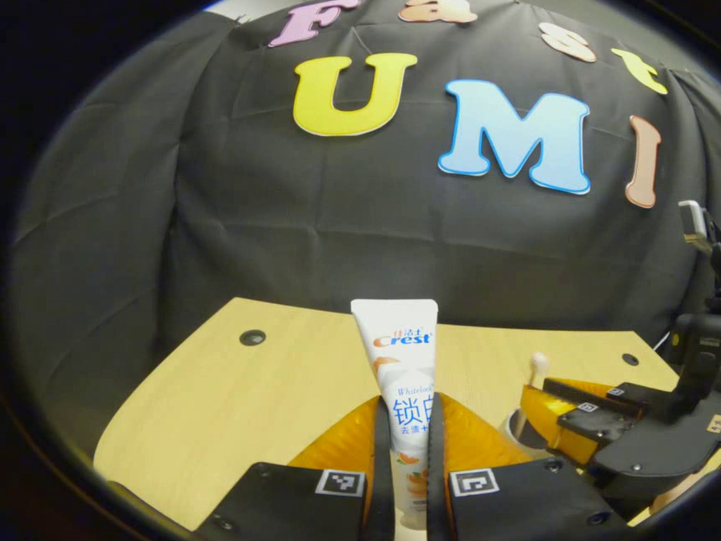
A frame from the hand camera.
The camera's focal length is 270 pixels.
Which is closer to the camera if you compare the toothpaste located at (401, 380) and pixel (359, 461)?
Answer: pixel (359, 461)
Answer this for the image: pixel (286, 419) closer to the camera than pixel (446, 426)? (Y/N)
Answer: N
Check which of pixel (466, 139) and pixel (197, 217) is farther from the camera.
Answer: pixel (197, 217)
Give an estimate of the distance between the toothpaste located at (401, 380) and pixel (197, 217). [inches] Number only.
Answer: 40.0
